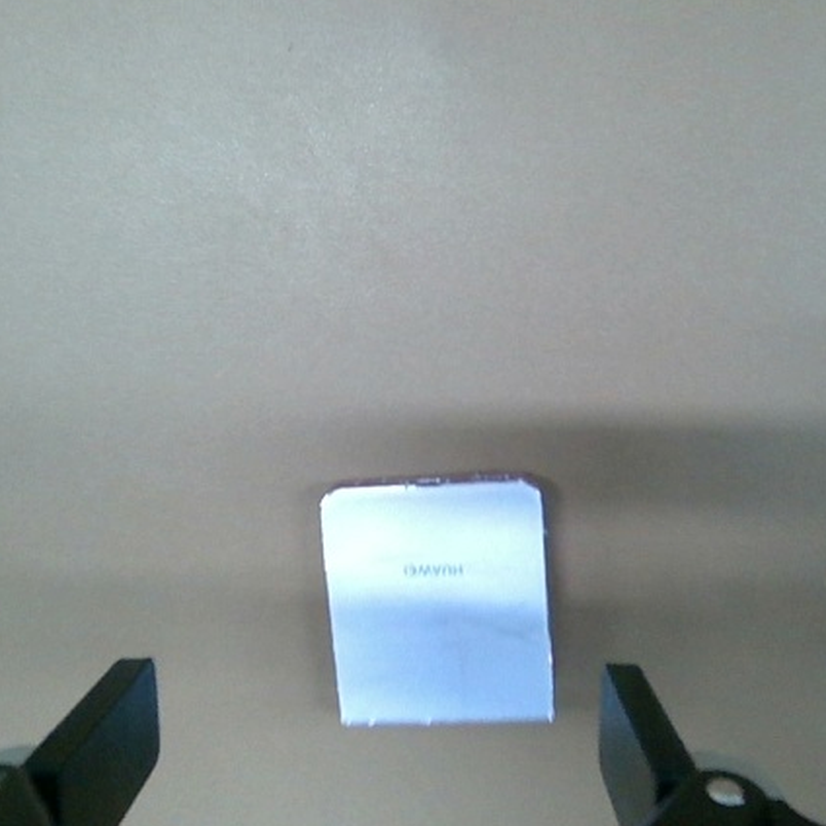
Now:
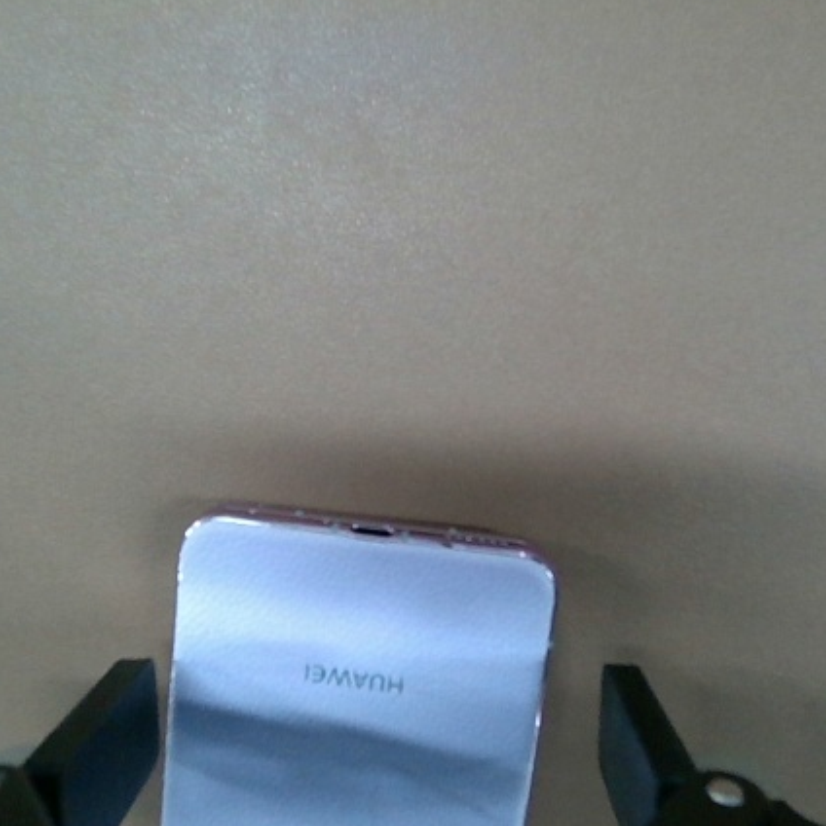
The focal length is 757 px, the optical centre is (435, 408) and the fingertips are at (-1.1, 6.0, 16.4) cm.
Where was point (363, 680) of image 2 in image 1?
[438, 570]
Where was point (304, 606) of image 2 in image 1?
[398, 532]
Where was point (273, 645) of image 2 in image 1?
[384, 558]
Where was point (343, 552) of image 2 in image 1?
[414, 498]
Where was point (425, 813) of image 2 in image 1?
[489, 643]
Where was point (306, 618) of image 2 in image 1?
[400, 539]
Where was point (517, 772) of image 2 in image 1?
[539, 610]
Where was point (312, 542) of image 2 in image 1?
[395, 495]
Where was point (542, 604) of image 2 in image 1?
[536, 509]
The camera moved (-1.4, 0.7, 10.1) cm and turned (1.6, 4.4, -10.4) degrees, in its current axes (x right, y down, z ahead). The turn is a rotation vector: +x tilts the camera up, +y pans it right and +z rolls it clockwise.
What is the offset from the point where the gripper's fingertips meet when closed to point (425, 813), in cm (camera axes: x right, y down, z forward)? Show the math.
Match in image 1: (489, 643)
Lens distortion: small
With the camera's turn undone = (489, 643) rotated by (-1.6, -4.4, 10.4) degrees = (386, 667)
Disparity in y = 667 - 813 = -146 px
Pixels from centre = 667 - 408 = 259 px
Depth = (focal length * move down - pixels from centre * move ahead) / disparity = (757 * 0.7 - 259 * 10.1) / (-146) = (529.9 - 2615.9) / (-146) = -2086 / (-146) = 14.3 cm
Right of the camera = (x - centre x) * depth / focal length = (425 - 435) * 14.3 / 757 = -0.2 cm
Down from the camera = (y - centre y) * depth / focal length = (813 - 408) * 14.3 / 757 = 7.7 cm
From the fingertips = (right, down, depth) - fingertips = (-0.2, 7.7, 14.3) - (-1.1, 6.0, 16.4) = (0.9, 1.7, -2.1) cm
Between the fingers? maybe
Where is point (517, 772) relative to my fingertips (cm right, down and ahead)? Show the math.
Match in image 1: (539, 610)
Lens distortion: small
With the camera's turn undone = (539, 610) rotated by (-1.6, -4.4, 10.4) degrees = (441, 642)
Disparity in y = 642 - 772 = -130 px
Pixels from centre = 642 - 408 = 234 px
Depth = (focal length * move down - pixels from centre * move ahead) / disparity = (757 * 0.7 - 234 * 10.1) / (-130) = (529.9 - 2363.4) / (-130) = -1833.5 / (-130) = 14.1 cm
Right of the camera = (x - centre x) * depth / focal length = (517 - 435) * 14.1 / 757 = 1.5 cm
Down from the camera = (y - centre y) * depth / focal length = (772 - 408) * 14.1 / 757 = 6.8 cm
From the fingertips = (right, down, depth) - fingertips = (1.5, 6.8, 14.1) - (-1.1, 6.0, 16.4) = (2.6, 0.8, -2.3) cm
Between the fingers? maybe
